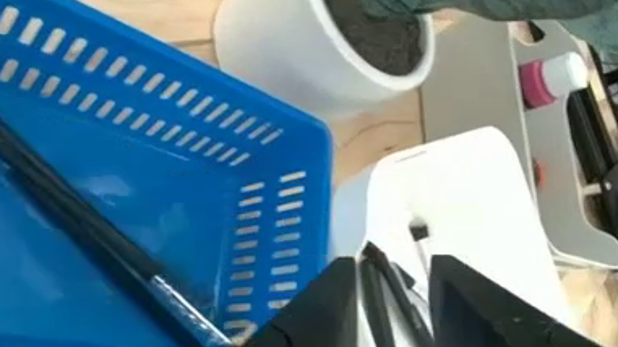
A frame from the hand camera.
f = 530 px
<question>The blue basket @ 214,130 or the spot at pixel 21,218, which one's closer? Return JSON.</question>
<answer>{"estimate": "spot at pixel 21,218"}</answer>
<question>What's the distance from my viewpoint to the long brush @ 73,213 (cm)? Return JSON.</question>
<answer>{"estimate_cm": 20.0}</answer>
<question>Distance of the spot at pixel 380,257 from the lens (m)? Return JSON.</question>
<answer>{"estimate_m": 0.294}</answer>
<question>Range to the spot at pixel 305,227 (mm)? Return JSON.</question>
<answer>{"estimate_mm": 221}</answer>
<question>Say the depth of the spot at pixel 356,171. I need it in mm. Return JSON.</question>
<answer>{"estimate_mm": 327}</answer>
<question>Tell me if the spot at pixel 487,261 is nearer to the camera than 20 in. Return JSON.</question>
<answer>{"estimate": true}</answer>
